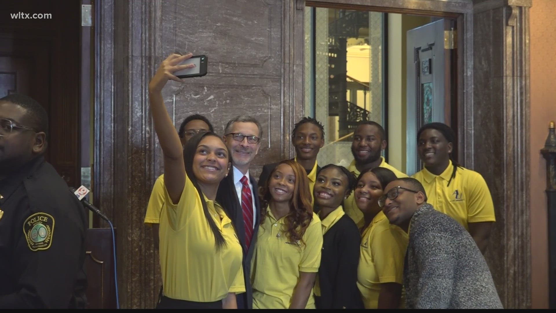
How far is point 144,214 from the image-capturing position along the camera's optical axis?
405 centimetres

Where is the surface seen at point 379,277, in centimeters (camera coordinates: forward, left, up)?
(289, -46, -56)

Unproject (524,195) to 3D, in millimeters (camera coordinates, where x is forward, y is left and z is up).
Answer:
(4934, -1922, -304)

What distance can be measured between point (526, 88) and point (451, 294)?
3020 mm

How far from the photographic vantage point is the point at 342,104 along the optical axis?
8.33m

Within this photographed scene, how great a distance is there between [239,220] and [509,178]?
296cm

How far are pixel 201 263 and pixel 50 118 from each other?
159 inches

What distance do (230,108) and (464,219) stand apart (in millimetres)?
1685

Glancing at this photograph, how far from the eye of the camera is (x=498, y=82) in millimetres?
4914

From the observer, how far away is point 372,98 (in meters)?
8.39

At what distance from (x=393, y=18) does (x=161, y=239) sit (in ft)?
21.5

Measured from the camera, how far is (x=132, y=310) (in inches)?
53.4

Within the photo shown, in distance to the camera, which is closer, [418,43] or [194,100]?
[194,100]

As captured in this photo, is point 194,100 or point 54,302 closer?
point 54,302

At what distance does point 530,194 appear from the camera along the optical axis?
500cm

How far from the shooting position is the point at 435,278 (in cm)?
242

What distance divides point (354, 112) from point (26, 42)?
4.27m

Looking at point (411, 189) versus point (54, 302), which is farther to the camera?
point (411, 189)

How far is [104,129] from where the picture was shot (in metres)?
4.18

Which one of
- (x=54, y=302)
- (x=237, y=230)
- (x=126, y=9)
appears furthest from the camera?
(x=126, y=9)

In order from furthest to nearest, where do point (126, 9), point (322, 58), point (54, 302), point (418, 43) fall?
point (322, 58) > point (418, 43) > point (126, 9) > point (54, 302)

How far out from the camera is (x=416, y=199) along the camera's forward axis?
286 cm

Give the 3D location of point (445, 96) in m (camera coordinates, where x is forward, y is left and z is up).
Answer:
(5.34, -1.41, 0.51)
